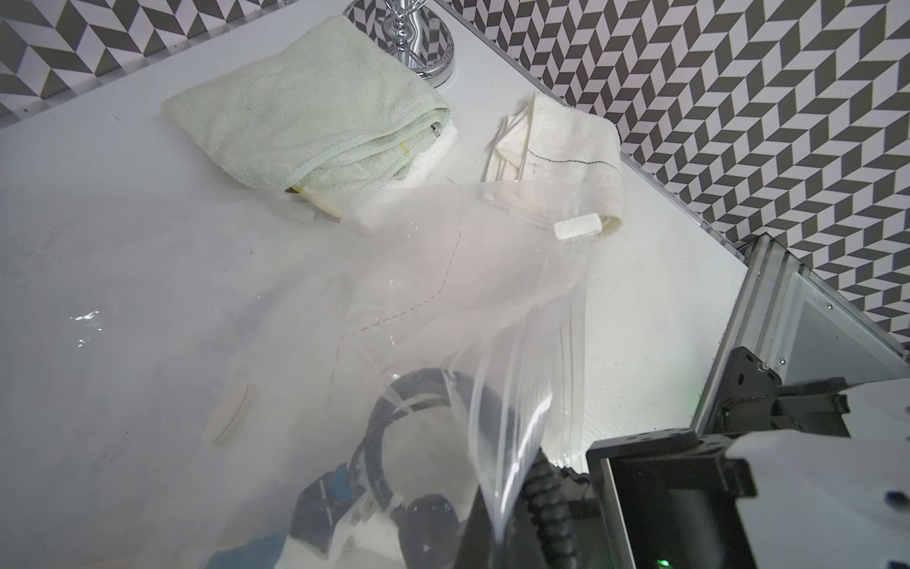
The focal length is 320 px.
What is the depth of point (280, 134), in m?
0.288
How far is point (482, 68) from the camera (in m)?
0.466
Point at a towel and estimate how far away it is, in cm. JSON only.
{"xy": [320, 117], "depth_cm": 30.3}
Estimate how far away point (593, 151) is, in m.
0.425
